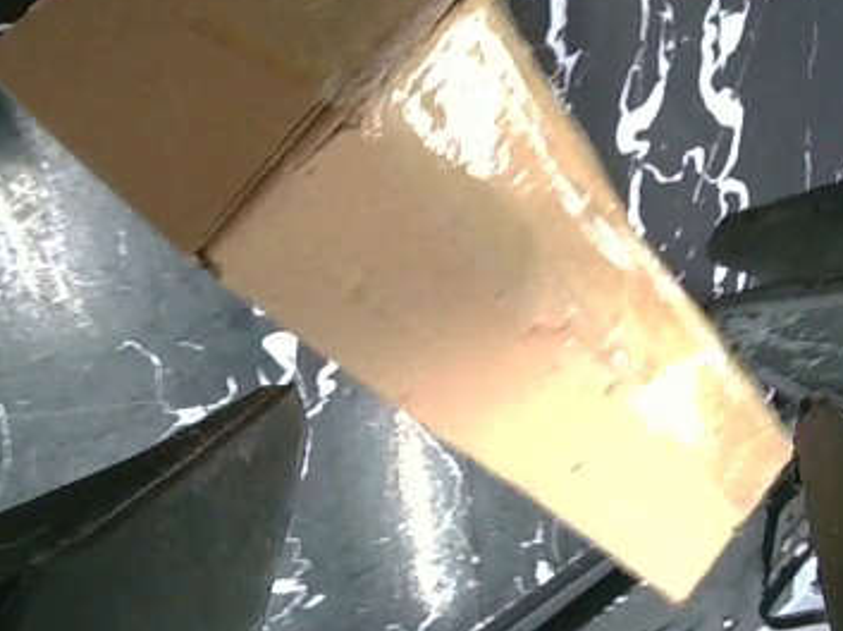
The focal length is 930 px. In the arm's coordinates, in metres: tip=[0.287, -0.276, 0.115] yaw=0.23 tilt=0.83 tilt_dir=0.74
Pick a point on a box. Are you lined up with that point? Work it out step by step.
Box: at (316, 101)
Where the gripper would land if lowered vertically: (501, 372)
Offset right in the picture ≈ -0.025 m
Offset up in the picture ≈ 0.050 m
Picture right, in the arm's axes = (cos(yaw), sin(yaw)) = (cos(0.23), sin(0.23)) = (0.974, 0.228)
Picture up, in the arm's axes = (-sin(yaw), cos(yaw)) = (-0.228, 0.974)
Move = offset right * picture right + offset up * picture up = -0.025 * (0.974, 0.228) + 0.050 * (-0.228, 0.974) = (-0.036, 0.043) m
Goal = tip + move = (0.287, -0.276) + (-0.036, 0.043) = (0.251, -0.233) m
Distance to move = sqrt((-0.036)^2 + 0.043^2) = 0.056 m
Lined up (within 0.02 m)? 0.056 >= 0.02, so no
